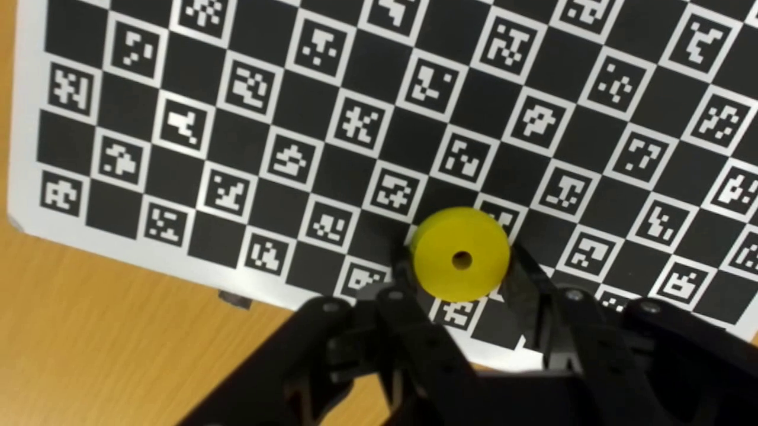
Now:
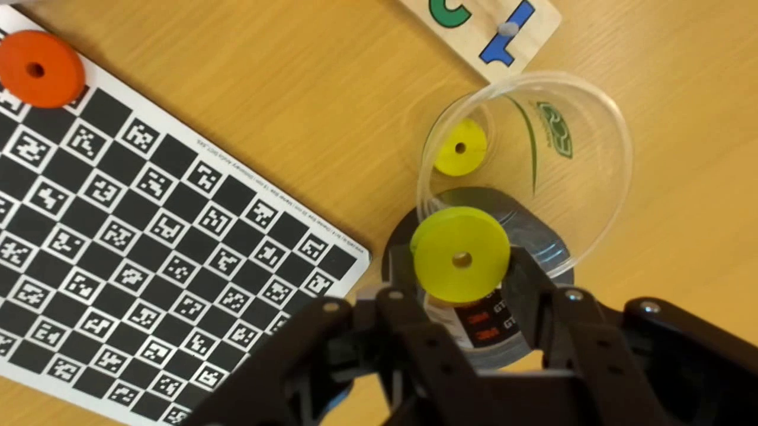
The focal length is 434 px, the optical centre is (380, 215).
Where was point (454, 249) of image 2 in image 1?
moved
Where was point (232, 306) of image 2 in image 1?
[715, 138]
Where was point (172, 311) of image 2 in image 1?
[609, 172]
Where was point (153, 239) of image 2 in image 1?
[566, 35]
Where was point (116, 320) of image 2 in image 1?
[521, 210]
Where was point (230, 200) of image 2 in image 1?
out of view
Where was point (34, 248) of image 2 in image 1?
[386, 109]
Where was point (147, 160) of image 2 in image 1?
out of view
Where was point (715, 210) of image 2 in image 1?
out of view
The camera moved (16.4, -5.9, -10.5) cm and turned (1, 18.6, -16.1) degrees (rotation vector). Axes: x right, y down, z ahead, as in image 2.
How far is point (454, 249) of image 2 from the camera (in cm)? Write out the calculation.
Match in image 1: it moved, so can't triangulate
Depth ~ 15.8 cm
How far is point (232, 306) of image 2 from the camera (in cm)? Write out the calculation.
Match in image 1: (715, 138)
Lens distortion: small
Corrected for the turn = (715, 138) rotated by (-1, -18.6, 16.1) degrees = (536, 220)
Parallax in x = 536 - 232 = 304 px
Pixels from centre = 536 - 380 = 156 px
Depth = (focal length * move right - pixels from centre * move ahead) / parallax = (434 * 16.4 - 156 * (-10.5)) / 304 = (7117.6 - (-1638)) / 304 = 8755.6 / 304 = 28.8 cm
